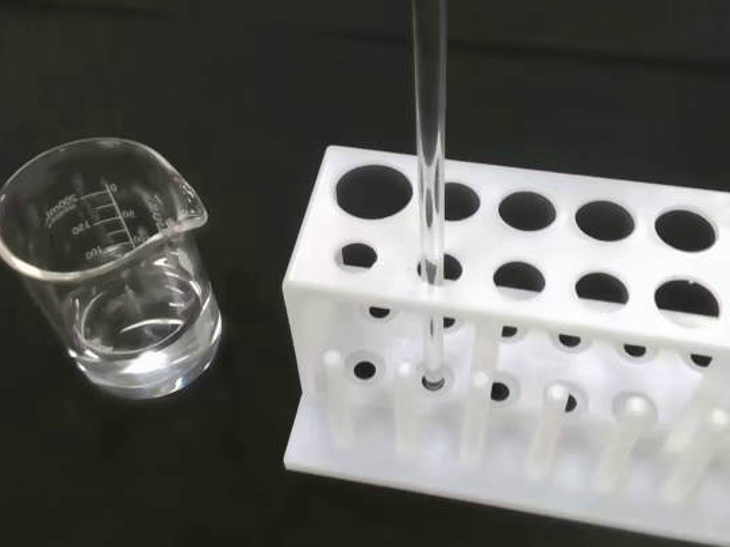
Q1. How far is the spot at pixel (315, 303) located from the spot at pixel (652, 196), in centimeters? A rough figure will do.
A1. Around 13 cm.

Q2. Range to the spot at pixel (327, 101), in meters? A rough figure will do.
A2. Depth: 0.48 m.

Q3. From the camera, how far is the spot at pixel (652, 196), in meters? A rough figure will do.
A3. It's roughly 0.31 m from the lens.

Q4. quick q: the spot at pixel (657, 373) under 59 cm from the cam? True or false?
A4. true

